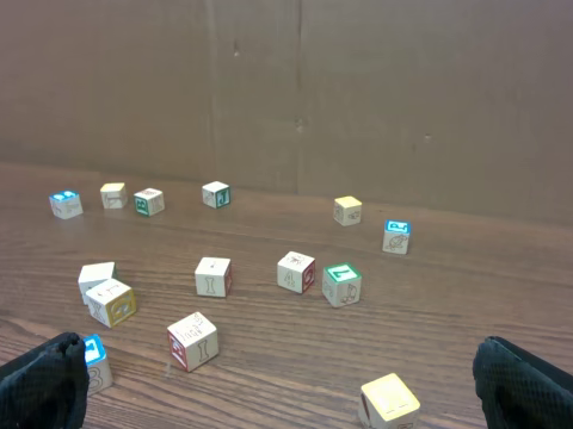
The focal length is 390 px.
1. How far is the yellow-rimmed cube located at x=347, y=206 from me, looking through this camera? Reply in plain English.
Close to 53.0cm.
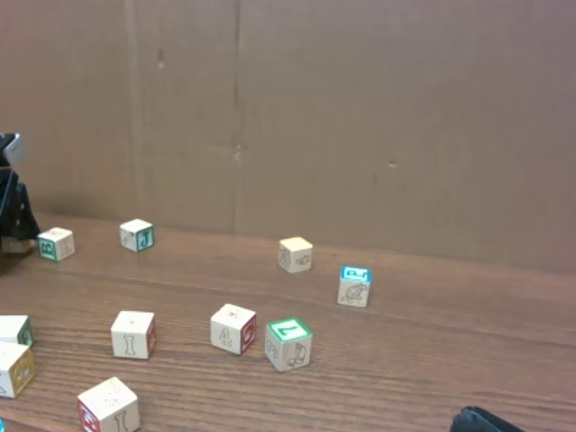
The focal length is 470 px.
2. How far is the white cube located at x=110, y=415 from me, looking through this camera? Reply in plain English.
Close to 30.7cm.
